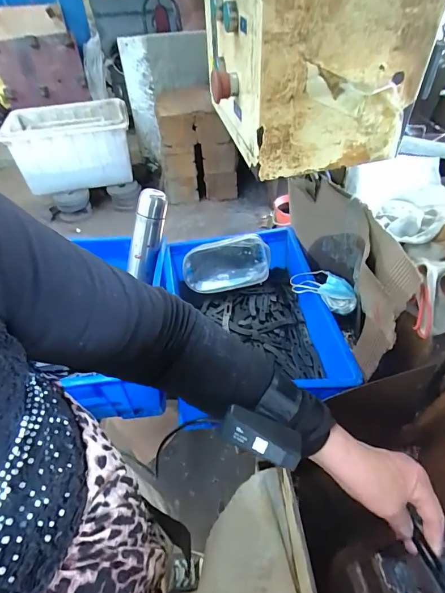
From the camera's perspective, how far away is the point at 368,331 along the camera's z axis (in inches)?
21.08

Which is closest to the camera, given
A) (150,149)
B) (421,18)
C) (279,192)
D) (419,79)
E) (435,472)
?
(421,18)

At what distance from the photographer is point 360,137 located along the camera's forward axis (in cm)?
45.8

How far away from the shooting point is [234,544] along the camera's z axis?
1.506 feet

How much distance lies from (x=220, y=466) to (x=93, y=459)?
1.064 meters

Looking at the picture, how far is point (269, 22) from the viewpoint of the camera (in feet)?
1.162

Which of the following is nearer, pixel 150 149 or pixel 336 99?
pixel 336 99

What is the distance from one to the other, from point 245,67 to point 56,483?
1.502 feet

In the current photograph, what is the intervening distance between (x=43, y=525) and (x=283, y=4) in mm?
444

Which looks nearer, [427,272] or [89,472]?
[89,472]

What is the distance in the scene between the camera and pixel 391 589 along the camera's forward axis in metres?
0.332

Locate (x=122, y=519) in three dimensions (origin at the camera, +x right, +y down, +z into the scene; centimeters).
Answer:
(-5.3, 11.9, 18.7)

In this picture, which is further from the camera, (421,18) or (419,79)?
(419,79)

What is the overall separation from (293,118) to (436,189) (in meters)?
0.395

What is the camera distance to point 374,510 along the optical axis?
327mm

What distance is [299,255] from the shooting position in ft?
2.632

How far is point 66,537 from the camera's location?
16.5 centimetres

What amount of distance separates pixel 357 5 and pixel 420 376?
421 millimetres

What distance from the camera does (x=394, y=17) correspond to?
36.3 cm

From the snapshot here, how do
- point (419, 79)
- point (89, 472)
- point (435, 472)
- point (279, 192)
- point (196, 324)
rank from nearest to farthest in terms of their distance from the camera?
point (89, 472) < point (196, 324) < point (419, 79) < point (435, 472) < point (279, 192)

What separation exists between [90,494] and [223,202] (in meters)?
2.038

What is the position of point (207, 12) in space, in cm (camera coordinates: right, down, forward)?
(-2.2, -41.1, 51.6)

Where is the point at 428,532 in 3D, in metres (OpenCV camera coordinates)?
(0.199, 0.228, 0.337)
